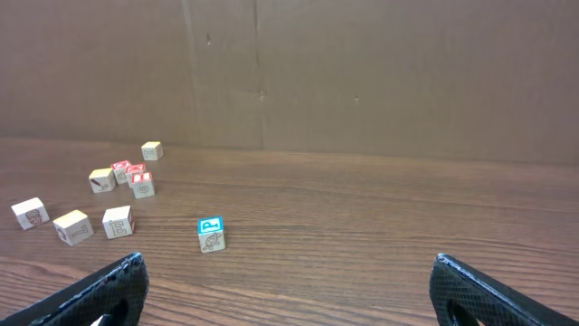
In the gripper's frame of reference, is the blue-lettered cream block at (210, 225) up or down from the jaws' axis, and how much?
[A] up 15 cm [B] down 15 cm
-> B
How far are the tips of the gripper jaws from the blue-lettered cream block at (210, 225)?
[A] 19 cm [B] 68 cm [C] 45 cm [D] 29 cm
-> D
